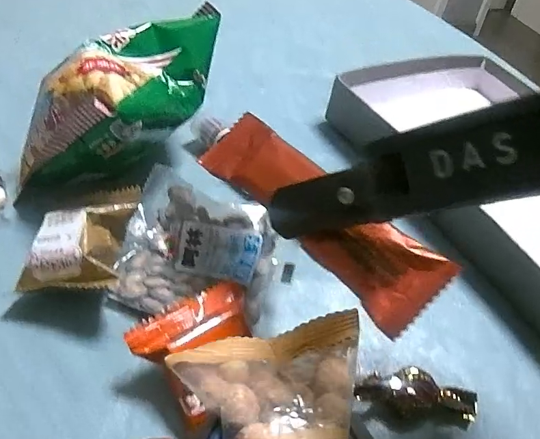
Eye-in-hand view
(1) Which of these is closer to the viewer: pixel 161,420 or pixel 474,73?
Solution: pixel 161,420
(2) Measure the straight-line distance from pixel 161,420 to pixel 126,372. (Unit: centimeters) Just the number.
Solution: 2.9
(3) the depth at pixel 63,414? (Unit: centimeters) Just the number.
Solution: 19.5
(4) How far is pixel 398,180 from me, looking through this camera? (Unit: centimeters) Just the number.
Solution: 10.6
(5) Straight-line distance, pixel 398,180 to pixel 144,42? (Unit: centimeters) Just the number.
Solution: 22.3
